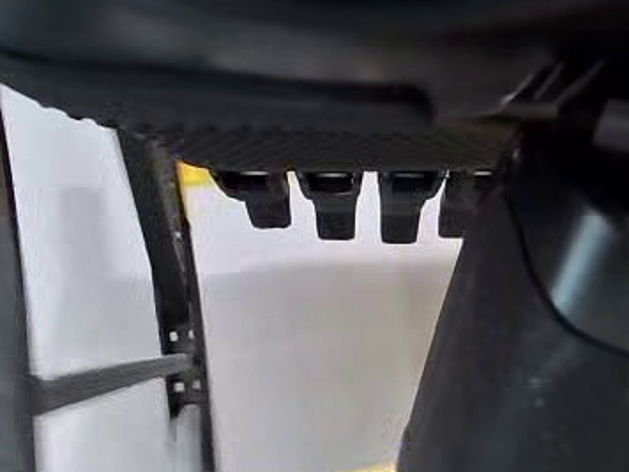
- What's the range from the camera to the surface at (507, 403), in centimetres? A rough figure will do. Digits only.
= 7
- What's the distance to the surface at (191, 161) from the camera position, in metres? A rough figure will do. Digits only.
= 0.09
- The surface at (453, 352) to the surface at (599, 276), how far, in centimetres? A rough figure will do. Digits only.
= 3
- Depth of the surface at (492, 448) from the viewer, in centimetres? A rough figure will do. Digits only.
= 7
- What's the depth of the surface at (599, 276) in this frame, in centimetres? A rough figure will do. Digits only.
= 6
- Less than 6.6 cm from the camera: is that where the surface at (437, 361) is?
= no
